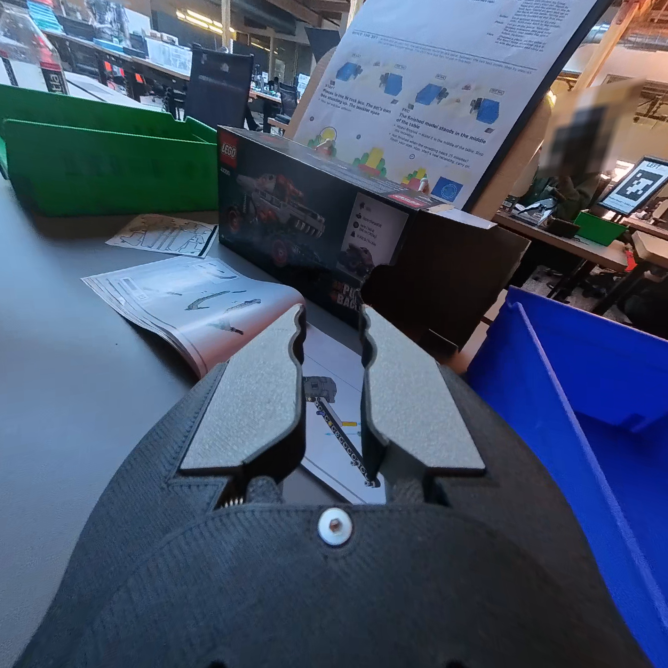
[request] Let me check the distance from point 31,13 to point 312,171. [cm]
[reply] 625.9 centimeters.
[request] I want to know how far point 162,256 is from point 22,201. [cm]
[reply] 21.1 centimeters.
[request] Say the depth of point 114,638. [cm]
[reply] 3.8 centimeters.
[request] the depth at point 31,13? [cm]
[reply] 349.3 centimeters.
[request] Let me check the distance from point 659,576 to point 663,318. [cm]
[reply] 206.3 centimeters.
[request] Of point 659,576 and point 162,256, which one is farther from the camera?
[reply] Point 162,256.
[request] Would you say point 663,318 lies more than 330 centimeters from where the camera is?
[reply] Nope.
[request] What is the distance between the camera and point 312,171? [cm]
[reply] 27.5 centimeters.
